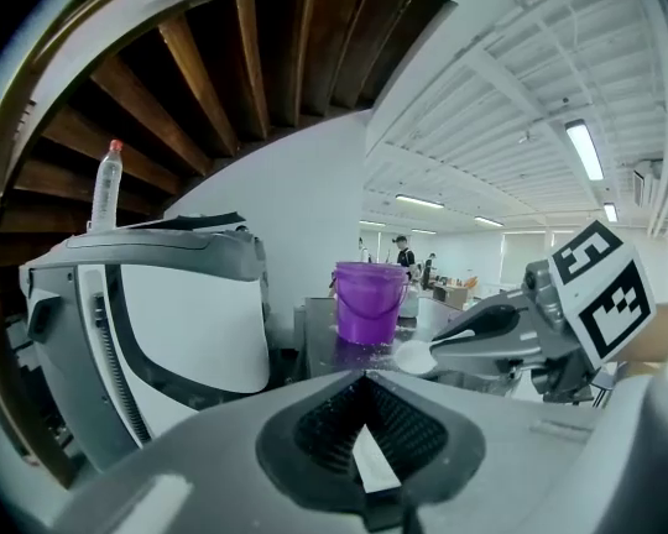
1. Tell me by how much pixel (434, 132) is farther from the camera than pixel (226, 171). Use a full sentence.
The depth of pixel (434, 132) minus the depth of pixel (226, 171) comes out to 0.38 m.
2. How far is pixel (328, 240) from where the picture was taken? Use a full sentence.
Pixel (328, 240) has a depth from the camera of 1.68 m.
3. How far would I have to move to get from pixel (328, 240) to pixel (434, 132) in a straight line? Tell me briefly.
Straight-line distance, pixel (328, 240) to pixel (434, 132): 1.79 m.
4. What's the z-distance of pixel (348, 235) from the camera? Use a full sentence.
Looking through the camera, pixel (348, 235) is about 1.72 m away.
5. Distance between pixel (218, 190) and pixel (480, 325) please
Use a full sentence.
Pixel (480, 325) lies at a distance from pixel (218, 190) of about 1.75 m.
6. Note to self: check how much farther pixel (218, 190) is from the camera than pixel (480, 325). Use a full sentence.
Pixel (218, 190) is more remote from the camera than pixel (480, 325) by 1.21 m.
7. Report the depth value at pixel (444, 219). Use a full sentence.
The estimated depth of pixel (444, 219) from the camera is 4.45 m.
